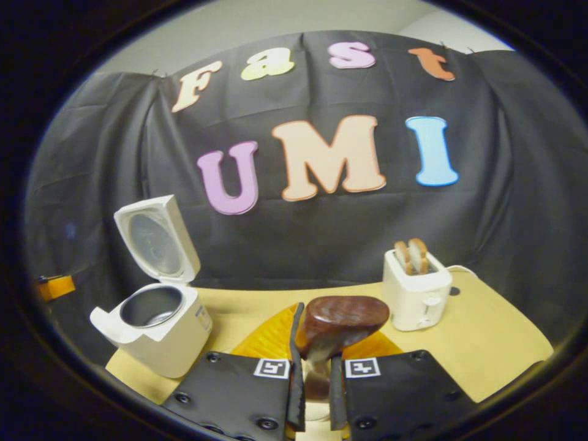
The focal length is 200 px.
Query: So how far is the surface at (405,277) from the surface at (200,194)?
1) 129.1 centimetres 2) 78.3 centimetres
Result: 2
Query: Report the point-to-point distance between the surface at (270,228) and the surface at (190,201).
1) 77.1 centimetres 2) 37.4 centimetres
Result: 2
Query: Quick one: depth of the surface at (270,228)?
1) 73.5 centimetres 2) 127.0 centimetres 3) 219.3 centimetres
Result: 1
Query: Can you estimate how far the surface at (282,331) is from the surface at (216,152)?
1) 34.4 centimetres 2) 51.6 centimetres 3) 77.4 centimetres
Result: 3
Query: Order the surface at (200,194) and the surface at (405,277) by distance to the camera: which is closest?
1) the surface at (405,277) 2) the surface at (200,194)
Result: 1
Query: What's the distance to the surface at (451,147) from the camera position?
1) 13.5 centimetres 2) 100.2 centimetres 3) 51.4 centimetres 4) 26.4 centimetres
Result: 3
